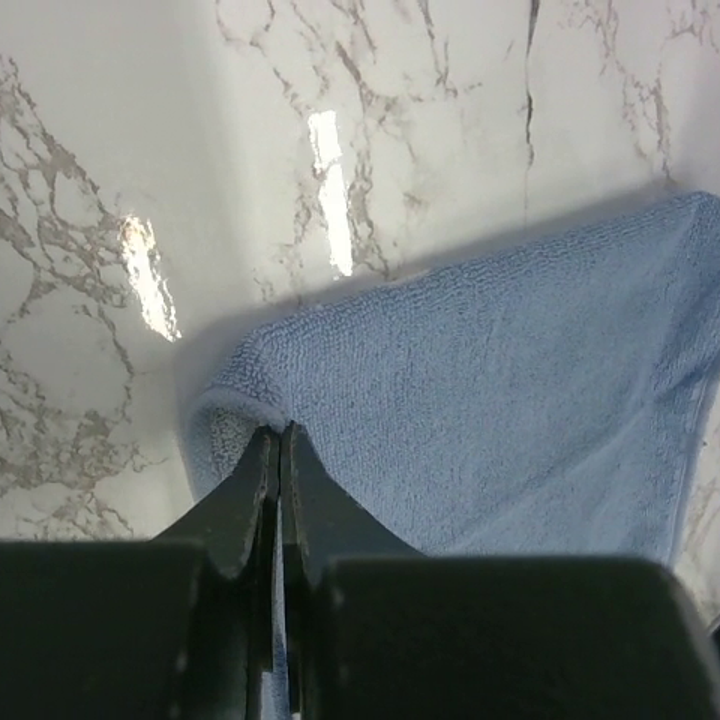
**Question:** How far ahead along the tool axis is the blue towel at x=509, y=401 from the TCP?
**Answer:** roughly 4.9 cm

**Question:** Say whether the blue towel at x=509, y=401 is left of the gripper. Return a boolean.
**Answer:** false

